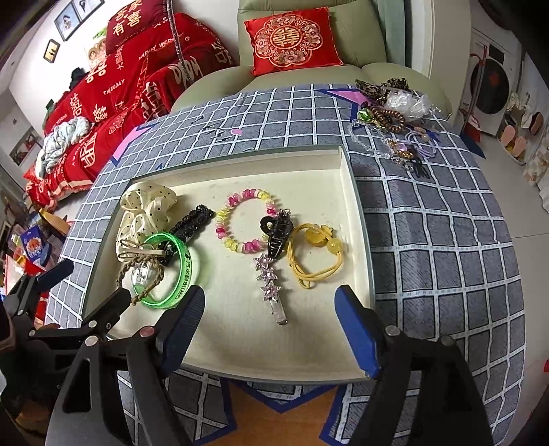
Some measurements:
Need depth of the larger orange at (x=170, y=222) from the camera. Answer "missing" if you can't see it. missing
Looking at this photo, what's the depth of the cream-lined grey tray at (x=359, y=220)? Answer "missing" if you can't see it. Roughly 6.2in.
Please compute the straight-line distance between point (x=403, y=226) and point (x=293, y=247). About 4.3in apart.
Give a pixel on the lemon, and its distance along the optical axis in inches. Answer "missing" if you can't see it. missing
distance from camera to point (x=296, y=276)? Somewhere near 6.6in.
